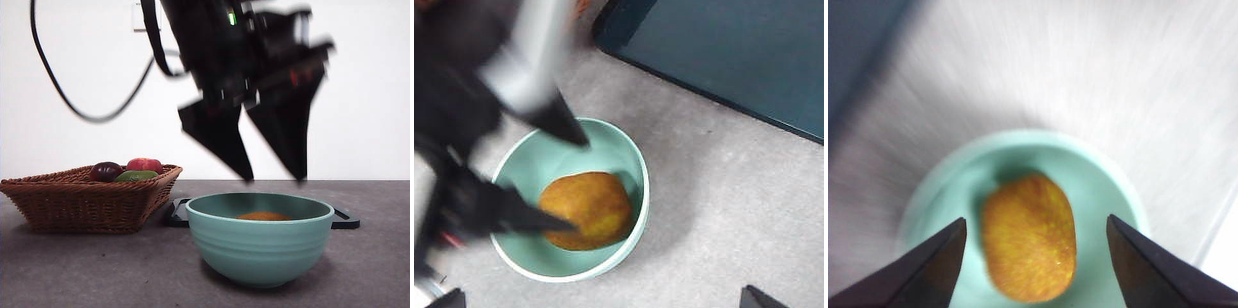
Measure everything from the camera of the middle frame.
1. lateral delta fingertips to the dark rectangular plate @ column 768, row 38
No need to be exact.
132 millimeters right
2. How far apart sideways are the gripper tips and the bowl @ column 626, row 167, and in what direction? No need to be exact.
17 millimeters right
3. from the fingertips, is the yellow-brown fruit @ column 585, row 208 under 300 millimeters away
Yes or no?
yes
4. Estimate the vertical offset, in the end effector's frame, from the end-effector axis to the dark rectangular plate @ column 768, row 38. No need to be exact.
52 millimeters up
